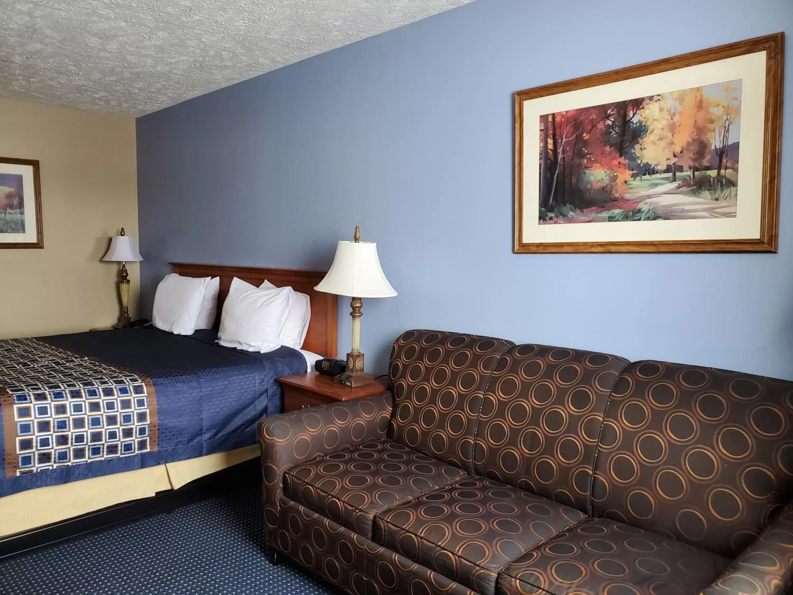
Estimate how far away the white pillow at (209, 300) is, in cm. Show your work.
Edge pixels: (217, 276), (203, 329)
Actual size ~ 38.2 cm
Apparent size = sqrt((217 - 203)**2 + (329 - 276)**2) = 55 px
Focal length ~ 560 px
Distance = focal length * actual size / apparent size = 560 * 38.2 / 55 = 388.9 cm
